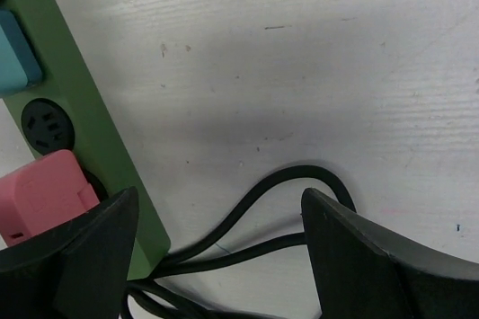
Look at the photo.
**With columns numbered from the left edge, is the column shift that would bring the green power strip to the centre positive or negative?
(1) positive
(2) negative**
1

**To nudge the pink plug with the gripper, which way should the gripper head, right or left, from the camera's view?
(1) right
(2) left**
2

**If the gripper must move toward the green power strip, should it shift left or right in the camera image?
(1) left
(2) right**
1

